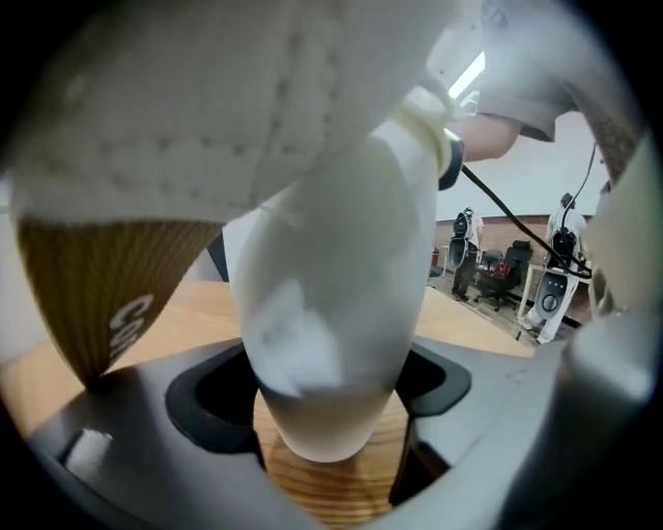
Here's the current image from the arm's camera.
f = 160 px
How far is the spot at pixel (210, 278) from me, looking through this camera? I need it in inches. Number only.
22.6
